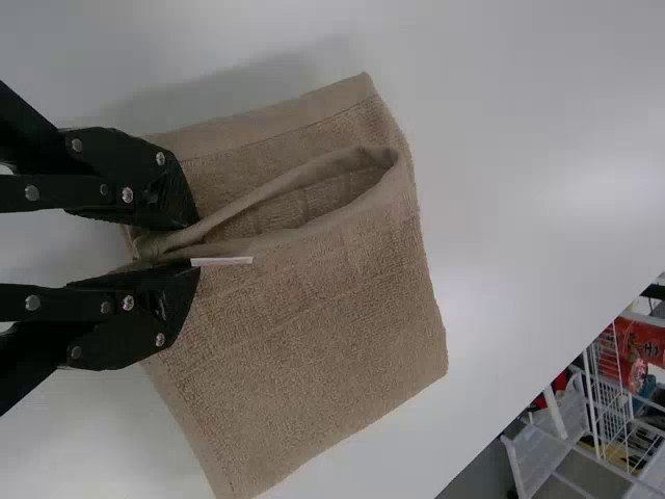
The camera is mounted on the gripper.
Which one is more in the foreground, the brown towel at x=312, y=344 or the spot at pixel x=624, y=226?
brown towel at x=312, y=344

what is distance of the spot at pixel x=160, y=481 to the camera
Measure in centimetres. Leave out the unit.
25

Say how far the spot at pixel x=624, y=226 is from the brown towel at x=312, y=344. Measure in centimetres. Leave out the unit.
47

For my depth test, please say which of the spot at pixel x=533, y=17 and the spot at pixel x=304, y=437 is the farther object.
spot at pixel x=533, y=17

